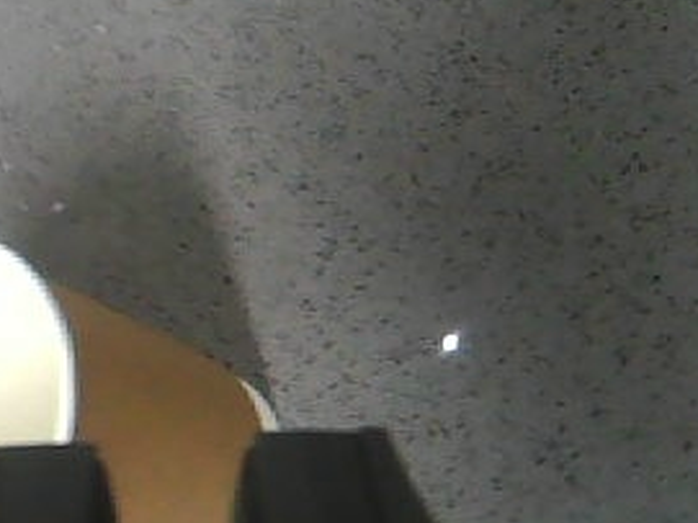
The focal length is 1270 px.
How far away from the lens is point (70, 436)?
263mm

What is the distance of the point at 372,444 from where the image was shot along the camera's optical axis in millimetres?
114

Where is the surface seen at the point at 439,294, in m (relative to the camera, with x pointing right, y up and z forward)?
(0.026, -0.010, 0.380)

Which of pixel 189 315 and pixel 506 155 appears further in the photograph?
pixel 189 315

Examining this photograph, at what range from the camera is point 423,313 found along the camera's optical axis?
380mm

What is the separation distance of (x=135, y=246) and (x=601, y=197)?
0.507 feet

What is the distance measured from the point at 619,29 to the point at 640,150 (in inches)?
1.46

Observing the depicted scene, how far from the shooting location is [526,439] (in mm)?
360

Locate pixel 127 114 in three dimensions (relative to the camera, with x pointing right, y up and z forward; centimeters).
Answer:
(-7.8, 5.2, 44.3)

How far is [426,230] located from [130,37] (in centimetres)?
14.0

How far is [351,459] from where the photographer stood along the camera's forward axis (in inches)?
4.39

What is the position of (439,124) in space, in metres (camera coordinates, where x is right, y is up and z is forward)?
(0.027, 0.041, 0.392)

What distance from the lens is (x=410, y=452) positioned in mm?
372

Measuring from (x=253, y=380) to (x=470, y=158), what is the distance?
0.094 meters

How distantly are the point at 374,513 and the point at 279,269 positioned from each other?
0.300 m

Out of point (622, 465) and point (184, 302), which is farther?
point (184, 302)

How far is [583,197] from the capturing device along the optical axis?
36.9cm

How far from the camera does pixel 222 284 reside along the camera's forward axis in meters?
0.410

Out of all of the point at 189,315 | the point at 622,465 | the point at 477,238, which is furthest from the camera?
the point at 189,315

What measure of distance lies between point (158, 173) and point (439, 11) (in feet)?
0.357

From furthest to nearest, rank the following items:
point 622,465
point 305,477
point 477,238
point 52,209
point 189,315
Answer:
1. point 52,209
2. point 189,315
3. point 477,238
4. point 622,465
5. point 305,477

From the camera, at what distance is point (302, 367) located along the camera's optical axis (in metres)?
0.392

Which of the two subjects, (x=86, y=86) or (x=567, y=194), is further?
(x=86, y=86)
